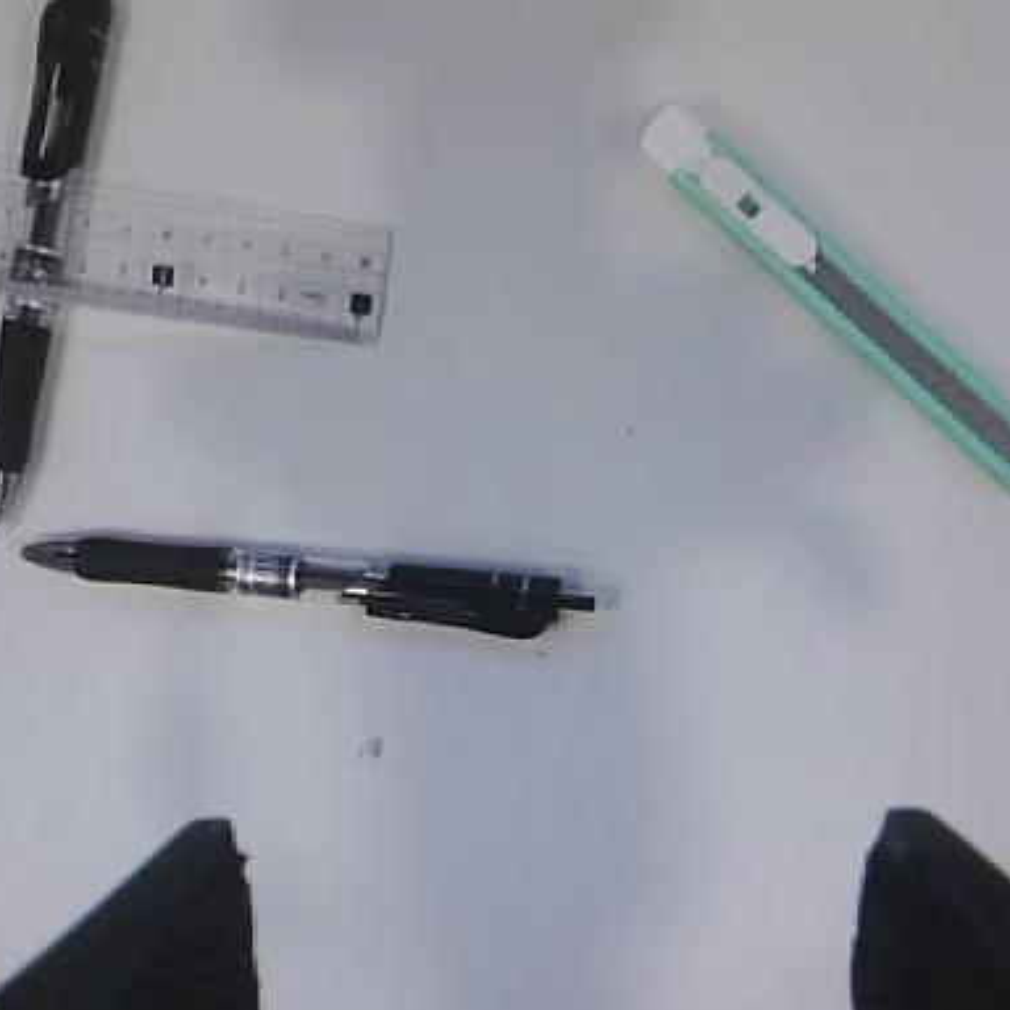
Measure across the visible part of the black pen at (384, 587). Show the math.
Real size ≈ 14.1 cm
Opposite edges: (33, 544), (579, 612)
Apparent size = √((579 - 33)² + (612 - 544)²) = 550 px
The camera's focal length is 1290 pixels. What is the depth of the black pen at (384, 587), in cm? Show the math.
Depth = focal length × real size / apparent size = 1290 × 14.1 / 550 = 33.1 cm
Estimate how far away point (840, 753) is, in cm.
31.3
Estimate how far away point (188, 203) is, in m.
0.331
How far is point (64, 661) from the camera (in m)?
0.338
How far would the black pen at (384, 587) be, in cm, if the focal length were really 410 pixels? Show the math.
Depth = focal length × real size / apparent size = 410 × 14.1 / 550 = 10.5 cm
